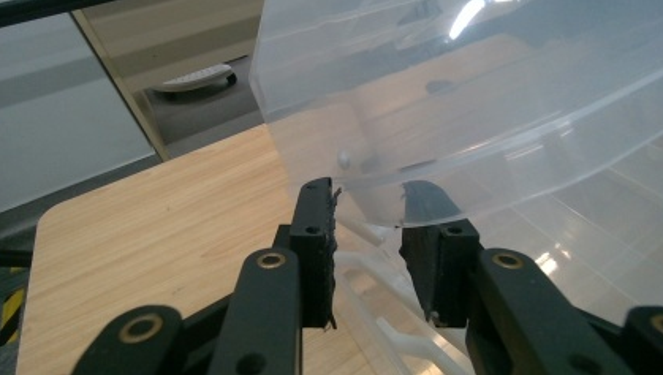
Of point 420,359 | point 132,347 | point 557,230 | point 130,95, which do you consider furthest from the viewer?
point 130,95

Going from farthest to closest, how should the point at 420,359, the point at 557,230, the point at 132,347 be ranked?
the point at 557,230
the point at 420,359
the point at 132,347

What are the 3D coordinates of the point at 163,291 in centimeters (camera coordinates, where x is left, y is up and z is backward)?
(15.4, -9.6, -31.4)

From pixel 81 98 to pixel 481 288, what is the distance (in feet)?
4.68

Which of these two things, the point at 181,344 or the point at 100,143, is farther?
the point at 100,143

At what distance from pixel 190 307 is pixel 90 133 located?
1.22 metres

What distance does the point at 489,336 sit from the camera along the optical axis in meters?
0.07

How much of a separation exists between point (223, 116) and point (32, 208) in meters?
0.82

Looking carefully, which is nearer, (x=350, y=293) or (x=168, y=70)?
(x=350, y=293)

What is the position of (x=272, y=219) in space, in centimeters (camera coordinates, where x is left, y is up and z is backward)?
(6.2, -3.4, -36.4)

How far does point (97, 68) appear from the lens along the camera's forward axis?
112.3 cm

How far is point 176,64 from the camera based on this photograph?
1262mm

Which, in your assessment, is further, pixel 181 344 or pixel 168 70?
pixel 168 70

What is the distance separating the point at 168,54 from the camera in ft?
4.03

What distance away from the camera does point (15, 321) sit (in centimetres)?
97.3

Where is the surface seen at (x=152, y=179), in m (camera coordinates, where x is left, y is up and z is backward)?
(0.225, 0.010, -0.430)

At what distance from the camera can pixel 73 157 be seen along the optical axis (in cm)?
123.9

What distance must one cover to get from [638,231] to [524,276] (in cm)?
33.6

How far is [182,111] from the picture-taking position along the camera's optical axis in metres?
1.72

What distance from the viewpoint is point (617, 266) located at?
0.930 feet

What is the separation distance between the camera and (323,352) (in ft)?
0.86

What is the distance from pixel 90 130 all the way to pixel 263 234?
3.951ft

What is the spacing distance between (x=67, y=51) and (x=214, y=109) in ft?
2.24
